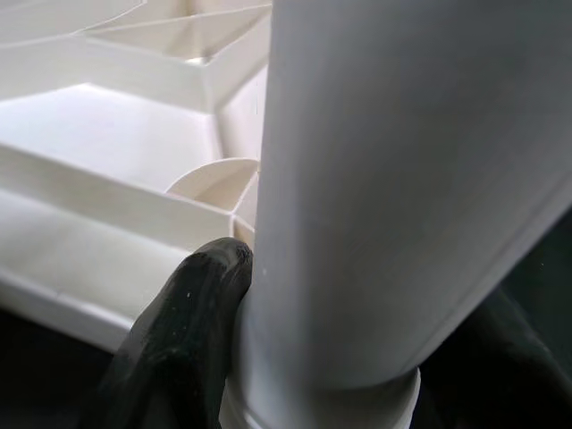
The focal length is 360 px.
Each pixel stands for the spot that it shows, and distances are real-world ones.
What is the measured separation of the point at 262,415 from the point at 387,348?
0.096 ft

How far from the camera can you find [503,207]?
53mm

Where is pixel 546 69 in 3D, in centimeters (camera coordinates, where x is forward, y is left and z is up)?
(4.1, -3.0, 1.6)

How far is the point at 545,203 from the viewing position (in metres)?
0.055

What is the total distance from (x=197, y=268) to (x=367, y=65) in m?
0.046

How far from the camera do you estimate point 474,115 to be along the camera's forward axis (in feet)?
0.144

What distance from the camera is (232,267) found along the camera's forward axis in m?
0.072

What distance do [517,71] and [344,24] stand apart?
21mm

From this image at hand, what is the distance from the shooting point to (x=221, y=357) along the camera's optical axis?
6.3cm

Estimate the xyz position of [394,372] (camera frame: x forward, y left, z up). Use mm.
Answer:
(60, -18, -27)

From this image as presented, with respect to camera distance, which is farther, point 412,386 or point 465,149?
point 412,386

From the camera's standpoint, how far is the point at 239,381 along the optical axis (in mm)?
70

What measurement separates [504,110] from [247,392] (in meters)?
0.064

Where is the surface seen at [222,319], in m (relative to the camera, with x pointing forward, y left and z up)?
(0.064, 0.011, -0.019)

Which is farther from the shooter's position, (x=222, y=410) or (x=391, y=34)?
(x=222, y=410)

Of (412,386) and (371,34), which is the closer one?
(371,34)

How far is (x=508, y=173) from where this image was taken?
1.93 inches

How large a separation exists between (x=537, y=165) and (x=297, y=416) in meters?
0.056

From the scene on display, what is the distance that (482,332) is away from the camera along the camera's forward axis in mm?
57

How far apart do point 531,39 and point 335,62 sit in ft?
0.072

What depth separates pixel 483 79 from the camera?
1.66 inches
